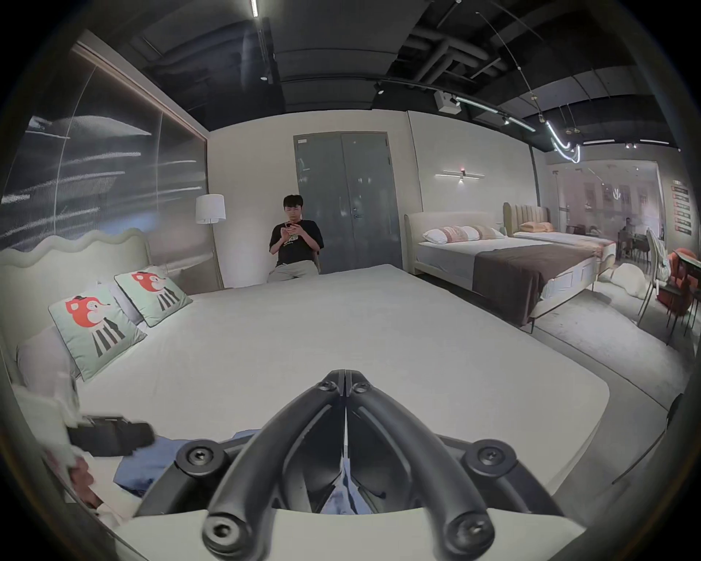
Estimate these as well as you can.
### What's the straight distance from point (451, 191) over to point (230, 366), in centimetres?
375.6 cm

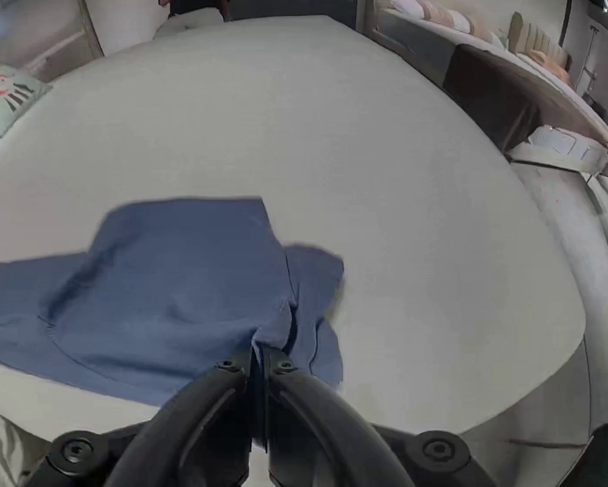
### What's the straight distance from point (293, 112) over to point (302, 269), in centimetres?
25.3 cm

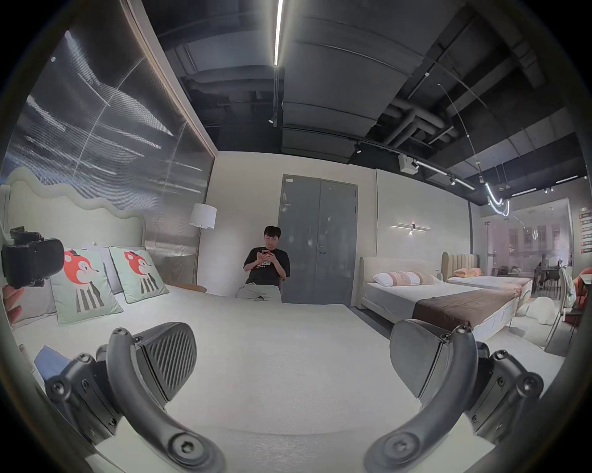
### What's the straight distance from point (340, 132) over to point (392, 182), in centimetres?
173.6 cm

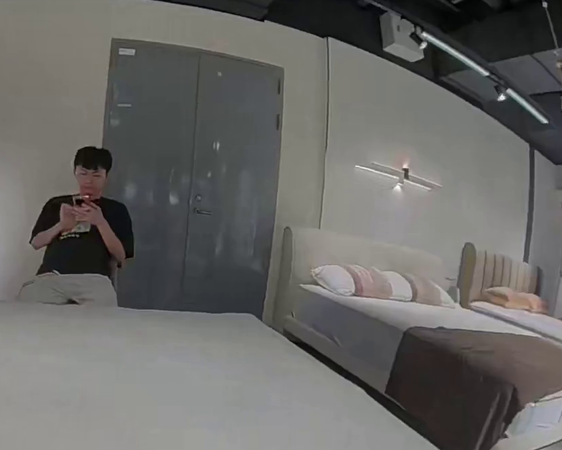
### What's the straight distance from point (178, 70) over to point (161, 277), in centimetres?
169.0 cm

